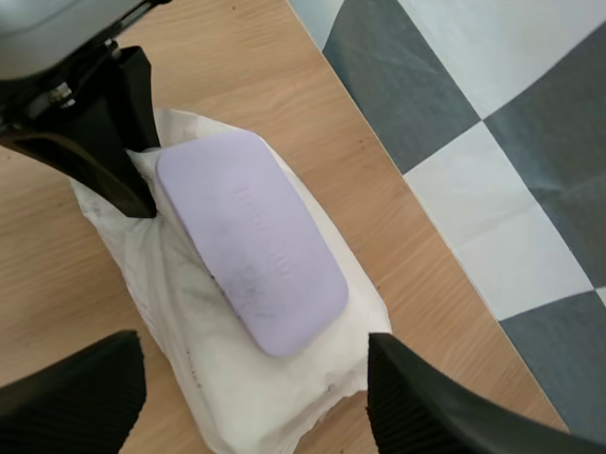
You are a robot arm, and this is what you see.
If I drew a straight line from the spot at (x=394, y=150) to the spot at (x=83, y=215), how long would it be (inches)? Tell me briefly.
Roughly 10.2 inches.
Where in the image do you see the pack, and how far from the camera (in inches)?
(x=279, y=403), 7.5 inches
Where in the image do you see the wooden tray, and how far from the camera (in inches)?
I'd need a view that shows the wooden tray, and this one doesn't.
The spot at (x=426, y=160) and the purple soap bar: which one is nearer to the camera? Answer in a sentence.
The purple soap bar is nearer.
